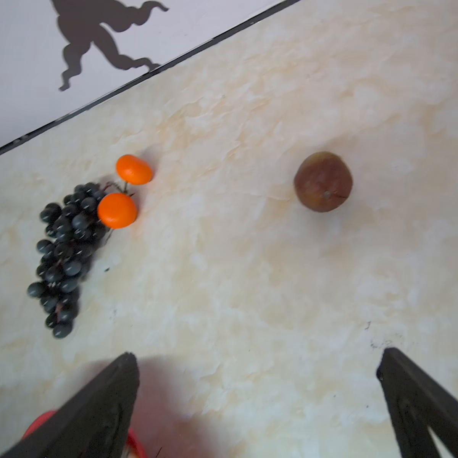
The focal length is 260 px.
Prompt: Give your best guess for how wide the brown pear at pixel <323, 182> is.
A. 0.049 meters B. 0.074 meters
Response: A

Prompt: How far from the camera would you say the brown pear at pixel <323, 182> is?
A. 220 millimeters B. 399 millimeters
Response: A

